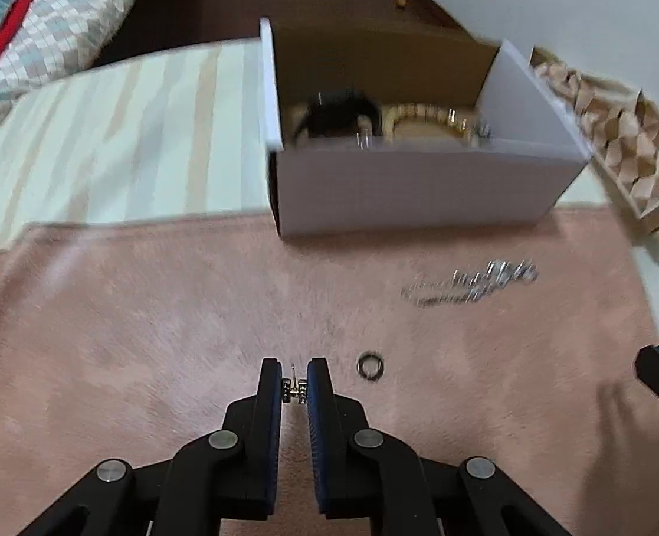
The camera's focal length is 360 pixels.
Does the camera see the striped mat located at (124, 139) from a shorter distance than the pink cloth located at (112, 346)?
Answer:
No
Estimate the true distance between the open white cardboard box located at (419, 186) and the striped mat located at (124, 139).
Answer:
198mm
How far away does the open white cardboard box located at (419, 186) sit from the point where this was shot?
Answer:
172mm
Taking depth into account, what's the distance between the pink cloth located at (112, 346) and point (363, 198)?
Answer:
150mm
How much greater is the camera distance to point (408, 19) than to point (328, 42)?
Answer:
1035mm
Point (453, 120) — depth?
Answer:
257mm
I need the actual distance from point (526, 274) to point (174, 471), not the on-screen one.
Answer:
216mm
